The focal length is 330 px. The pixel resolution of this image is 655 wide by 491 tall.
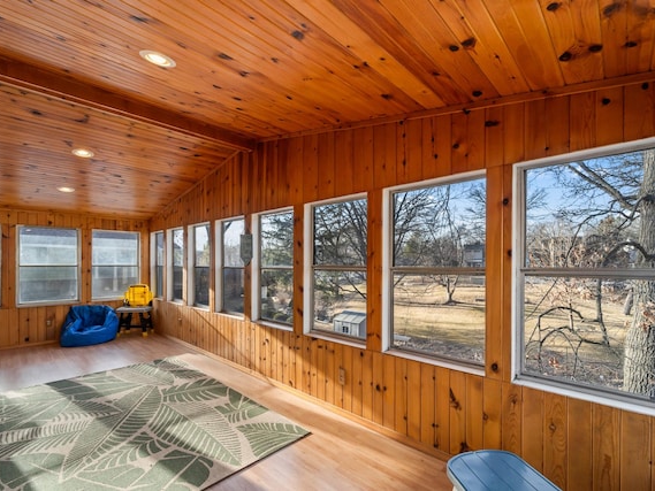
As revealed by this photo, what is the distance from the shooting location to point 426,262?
2.63 meters

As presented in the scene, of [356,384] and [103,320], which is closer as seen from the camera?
[356,384]

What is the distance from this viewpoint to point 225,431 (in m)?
2.80

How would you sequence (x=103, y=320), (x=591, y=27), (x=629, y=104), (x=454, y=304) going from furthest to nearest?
(x=103, y=320) → (x=454, y=304) → (x=629, y=104) → (x=591, y=27)

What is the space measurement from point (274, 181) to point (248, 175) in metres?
0.60

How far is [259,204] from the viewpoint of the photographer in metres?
4.13

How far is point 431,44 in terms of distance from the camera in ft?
5.45

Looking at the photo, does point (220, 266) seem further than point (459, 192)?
Yes

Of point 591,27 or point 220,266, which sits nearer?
point 591,27

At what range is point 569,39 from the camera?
4.87 ft

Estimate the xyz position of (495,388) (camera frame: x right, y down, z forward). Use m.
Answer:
(1.14, 0.96, 2.15)

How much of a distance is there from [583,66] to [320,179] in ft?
7.33

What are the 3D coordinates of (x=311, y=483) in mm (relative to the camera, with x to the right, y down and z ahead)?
(-102, 1589, 2180)

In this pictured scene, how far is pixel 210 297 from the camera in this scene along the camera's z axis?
5.08 metres

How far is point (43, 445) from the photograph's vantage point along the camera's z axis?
8.63 ft

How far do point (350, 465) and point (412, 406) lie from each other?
2.09 feet

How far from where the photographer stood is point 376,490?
2108mm

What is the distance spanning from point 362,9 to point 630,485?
9.17 ft

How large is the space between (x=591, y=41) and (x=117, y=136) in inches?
165

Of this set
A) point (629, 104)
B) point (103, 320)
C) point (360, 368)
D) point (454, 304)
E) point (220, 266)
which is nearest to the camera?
point (629, 104)

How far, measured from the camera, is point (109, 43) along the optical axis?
6.80ft

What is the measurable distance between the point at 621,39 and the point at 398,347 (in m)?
2.40

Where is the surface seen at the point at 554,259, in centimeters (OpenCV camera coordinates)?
(145, 9, 202)
